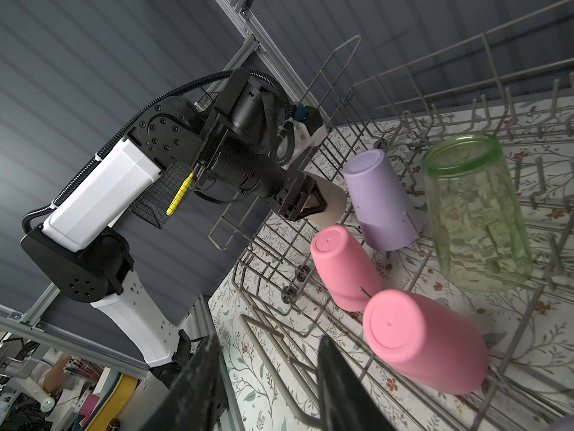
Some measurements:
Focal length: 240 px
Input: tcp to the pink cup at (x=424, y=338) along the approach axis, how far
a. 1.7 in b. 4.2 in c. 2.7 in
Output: c.
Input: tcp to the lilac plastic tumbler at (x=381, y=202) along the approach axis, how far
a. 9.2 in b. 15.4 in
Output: a.
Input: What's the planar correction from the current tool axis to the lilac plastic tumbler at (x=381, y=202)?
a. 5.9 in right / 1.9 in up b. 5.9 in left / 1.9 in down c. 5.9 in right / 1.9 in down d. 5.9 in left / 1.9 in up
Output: c.
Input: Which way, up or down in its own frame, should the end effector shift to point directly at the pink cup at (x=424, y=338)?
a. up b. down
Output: b.
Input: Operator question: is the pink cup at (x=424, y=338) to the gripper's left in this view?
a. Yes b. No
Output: b.
